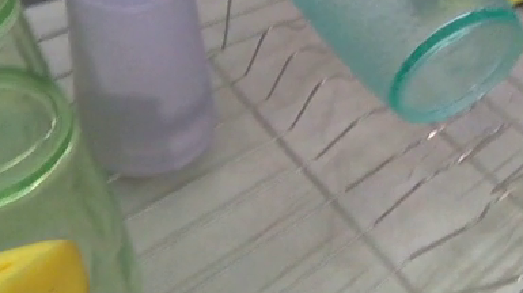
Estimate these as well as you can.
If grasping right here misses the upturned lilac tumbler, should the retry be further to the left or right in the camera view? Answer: Left.
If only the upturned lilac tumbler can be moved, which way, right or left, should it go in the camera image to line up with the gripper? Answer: Right.
